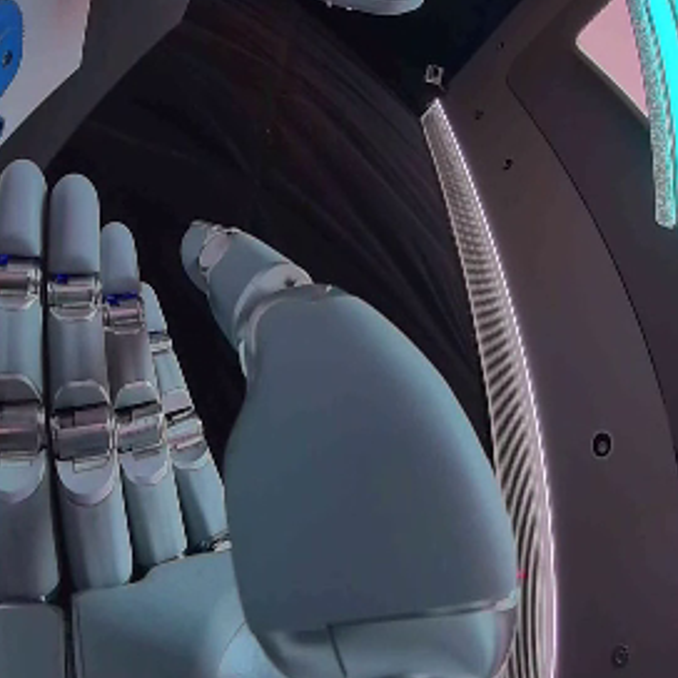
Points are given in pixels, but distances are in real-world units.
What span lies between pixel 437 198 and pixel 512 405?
4.282ft

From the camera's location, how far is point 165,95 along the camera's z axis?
2.444 ft

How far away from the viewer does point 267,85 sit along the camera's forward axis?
1171 millimetres

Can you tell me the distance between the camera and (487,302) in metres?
1.951

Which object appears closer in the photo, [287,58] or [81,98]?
[81,98]

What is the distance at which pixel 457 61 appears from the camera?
8.521 ft

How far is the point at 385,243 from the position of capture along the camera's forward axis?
55.81 inches

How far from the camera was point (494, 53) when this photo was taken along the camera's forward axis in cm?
233.8

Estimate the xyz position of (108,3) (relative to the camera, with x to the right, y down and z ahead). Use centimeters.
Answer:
(-23.5, -31.8, 24.6)

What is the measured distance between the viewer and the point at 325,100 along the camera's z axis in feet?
4.995

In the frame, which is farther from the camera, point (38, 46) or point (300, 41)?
point (300, 41)

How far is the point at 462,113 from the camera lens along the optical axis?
2.517 m

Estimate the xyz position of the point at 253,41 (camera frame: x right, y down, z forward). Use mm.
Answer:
(-311, -1060, 1233)

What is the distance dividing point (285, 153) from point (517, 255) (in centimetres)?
144.1

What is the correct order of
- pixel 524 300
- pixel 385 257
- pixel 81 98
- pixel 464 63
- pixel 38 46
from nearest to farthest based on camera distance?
pixel 38 46 → pixel 81 98 → pixel 385 257 → pixel 524 300 → pixel 464 63

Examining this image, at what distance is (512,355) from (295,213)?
133.5 centimetres

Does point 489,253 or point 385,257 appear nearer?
point 385,257

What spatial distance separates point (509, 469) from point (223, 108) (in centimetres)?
172.0

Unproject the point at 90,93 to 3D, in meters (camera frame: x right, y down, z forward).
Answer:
(-0.306, -0.271, 0.312)

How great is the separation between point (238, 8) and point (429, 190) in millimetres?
1538

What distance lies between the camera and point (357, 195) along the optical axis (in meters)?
1.381

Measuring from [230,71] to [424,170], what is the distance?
1.722 m

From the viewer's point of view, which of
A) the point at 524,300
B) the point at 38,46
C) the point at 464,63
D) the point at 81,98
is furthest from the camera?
the point at 464,63
